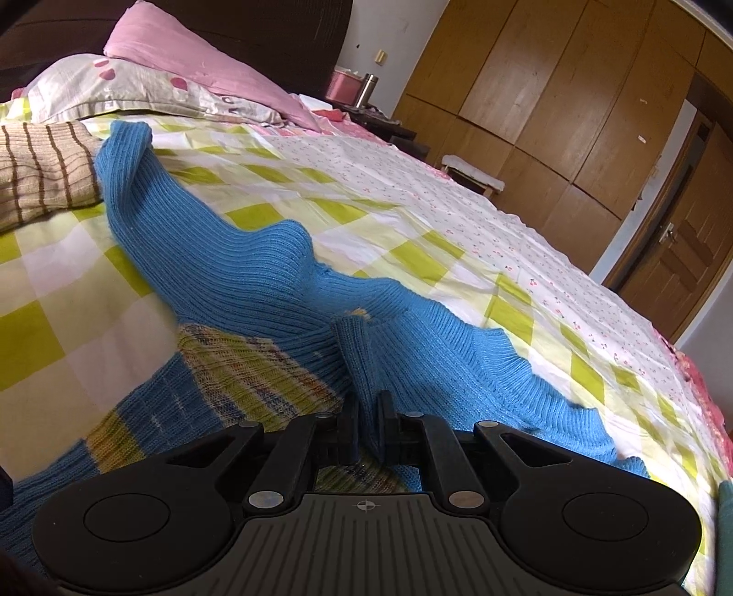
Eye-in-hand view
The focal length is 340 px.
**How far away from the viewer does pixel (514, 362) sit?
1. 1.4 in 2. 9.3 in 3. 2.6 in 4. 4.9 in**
2

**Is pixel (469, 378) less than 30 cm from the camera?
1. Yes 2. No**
1

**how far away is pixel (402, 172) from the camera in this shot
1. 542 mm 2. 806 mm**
2

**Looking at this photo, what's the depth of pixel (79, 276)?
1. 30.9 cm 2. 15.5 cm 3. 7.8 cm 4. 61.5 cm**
2

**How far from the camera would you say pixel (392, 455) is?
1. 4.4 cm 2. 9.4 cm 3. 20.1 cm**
2

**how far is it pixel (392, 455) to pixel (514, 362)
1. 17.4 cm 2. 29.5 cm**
1

